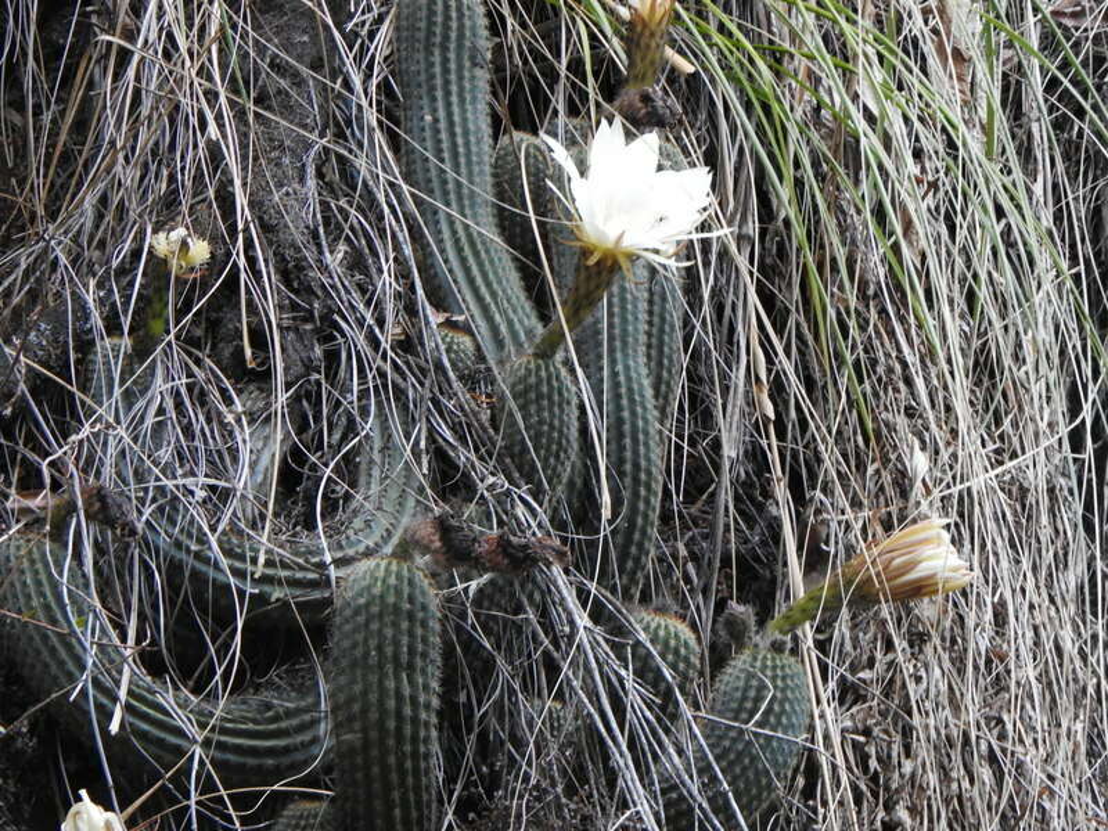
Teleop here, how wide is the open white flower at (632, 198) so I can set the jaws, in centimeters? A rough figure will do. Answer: 10cm wide.
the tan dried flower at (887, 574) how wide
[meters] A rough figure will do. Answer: Somewhere near 0.04m.
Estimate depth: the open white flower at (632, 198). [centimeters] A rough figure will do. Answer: About 107cm.
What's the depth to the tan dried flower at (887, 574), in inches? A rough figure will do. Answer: I'd say 46in.
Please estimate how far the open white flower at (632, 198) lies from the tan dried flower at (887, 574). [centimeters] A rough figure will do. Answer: Just about 28cm.
